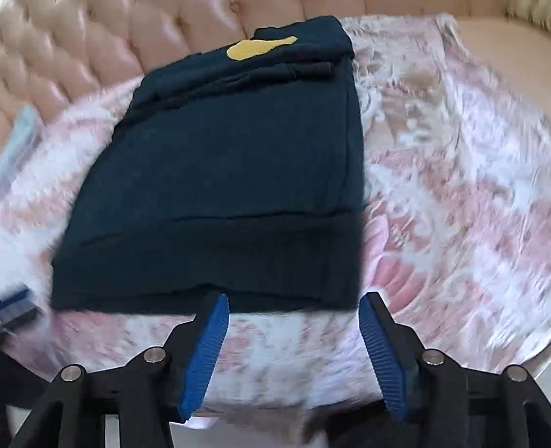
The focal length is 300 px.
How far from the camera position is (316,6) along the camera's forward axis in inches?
20.04

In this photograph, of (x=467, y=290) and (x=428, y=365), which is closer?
(x=428, y=365)

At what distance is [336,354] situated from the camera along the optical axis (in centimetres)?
15.6

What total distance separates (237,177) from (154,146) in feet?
0.441

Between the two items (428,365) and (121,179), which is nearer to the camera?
(428,365)

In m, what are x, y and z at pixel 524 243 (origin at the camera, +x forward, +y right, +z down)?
(0.153, 0.167, 0.014)

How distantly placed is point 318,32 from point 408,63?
118 mm

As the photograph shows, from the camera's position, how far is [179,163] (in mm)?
259

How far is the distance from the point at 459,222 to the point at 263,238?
0.128 metres

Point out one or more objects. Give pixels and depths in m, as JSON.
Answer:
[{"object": "pink-and-white patterned plush blanket", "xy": [468, 200], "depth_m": 0.176}, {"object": "dark navy folded garment", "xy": [219, 176], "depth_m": 0.229}]

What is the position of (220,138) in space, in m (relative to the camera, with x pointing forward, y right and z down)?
(0.261, -0.050, -0.076)

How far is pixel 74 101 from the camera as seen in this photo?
635 millimetres

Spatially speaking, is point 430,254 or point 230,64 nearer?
point 430,254

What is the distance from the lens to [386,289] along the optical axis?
0.539 feet

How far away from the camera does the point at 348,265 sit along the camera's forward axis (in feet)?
0.553

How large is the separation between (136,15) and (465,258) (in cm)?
72.5

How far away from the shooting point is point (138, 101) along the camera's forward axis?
368mm

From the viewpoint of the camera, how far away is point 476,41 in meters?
0.341
